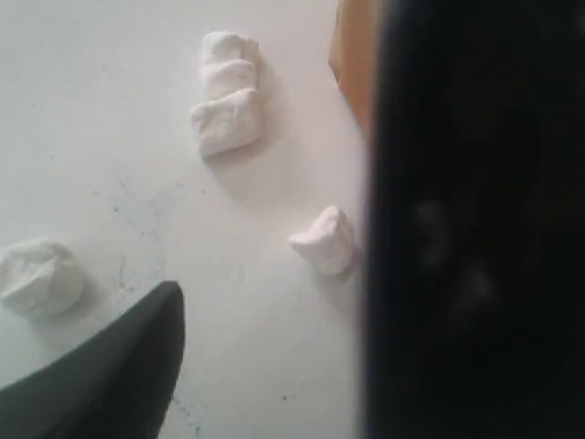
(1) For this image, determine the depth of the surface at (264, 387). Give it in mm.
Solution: 148 mm
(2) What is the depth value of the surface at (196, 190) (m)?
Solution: 0.165 m
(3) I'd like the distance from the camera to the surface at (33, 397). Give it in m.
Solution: 0.066 m
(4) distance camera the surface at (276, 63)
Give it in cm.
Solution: 18.9 cm
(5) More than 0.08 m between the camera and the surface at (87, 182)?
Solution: yes
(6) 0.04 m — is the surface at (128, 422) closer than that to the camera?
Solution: no
